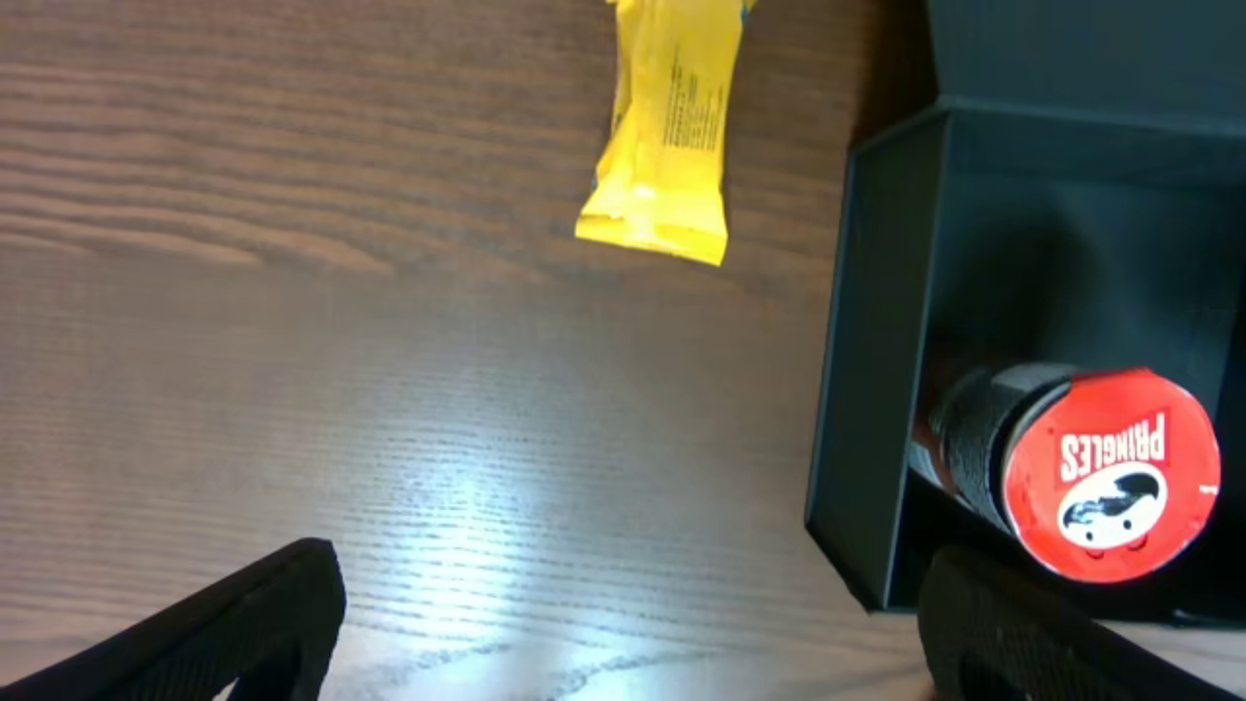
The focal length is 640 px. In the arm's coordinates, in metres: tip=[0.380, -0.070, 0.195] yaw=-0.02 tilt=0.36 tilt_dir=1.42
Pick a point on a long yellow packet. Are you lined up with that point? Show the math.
Long yellow packet: pixel (655, 203)
Where the gripper would land: (603, 380)
Offset right in the picture ≈ 0.020 m
Offset up in the picture ≈ 0.079 m
Picture right, in the arm's axes = (cos(yaw), sin(yaw)) = (cos(-0.02), sin(-0.02)) = (1.000, -0.020)
Picture up, in the arm's axes = (-sin(yaw), cos(yaw)) = (0.020, 1.000)
Move = offset right * picture right + offset up * picture up = 0.020 * (1.000, -0.020) + 0.079 * (0.020, 1.000) = (0.022, 0.079) m
Target = tip + move = (0.380, -0.070) + (0.022, 0.079) = (0.402, 0.009) m
Distance to move = sqrt(0.022^2 + 0.079^2) = 0.082 m
Lined up (within 0.02 m)? 0.082 >= 0.02, so no
